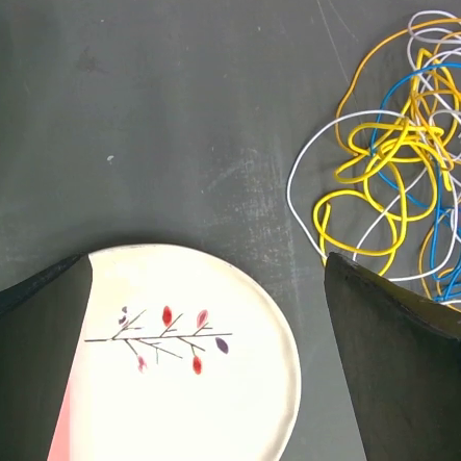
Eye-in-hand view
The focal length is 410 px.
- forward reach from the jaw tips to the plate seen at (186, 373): 7 mm.
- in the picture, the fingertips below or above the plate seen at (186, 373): Above.
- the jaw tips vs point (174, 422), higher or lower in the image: Higher.
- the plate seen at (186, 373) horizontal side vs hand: Left.
